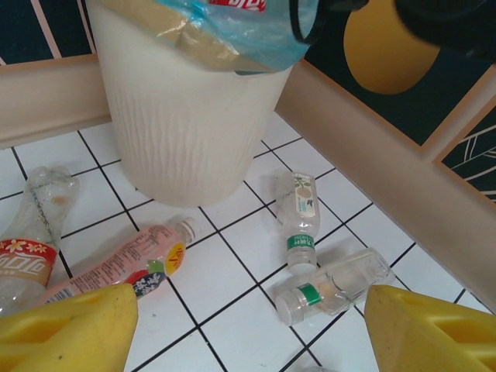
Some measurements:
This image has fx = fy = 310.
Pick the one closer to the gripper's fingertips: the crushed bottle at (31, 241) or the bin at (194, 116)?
bin
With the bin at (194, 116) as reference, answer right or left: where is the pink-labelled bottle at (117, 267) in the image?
left
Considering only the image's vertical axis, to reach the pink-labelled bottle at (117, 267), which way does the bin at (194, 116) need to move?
down
